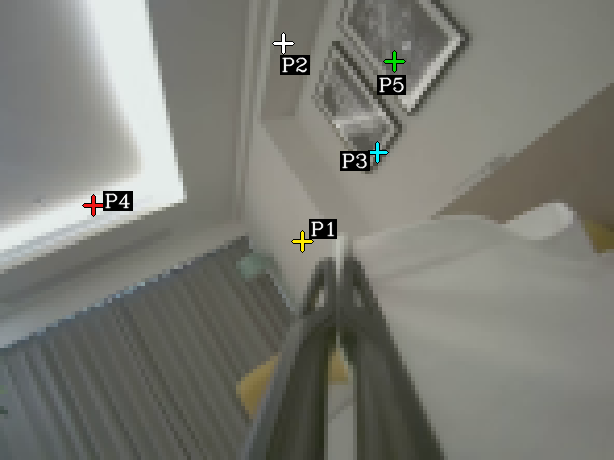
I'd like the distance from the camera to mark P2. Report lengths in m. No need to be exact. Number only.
1.8
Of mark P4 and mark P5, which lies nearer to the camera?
mark P5
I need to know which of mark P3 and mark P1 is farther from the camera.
mark P1
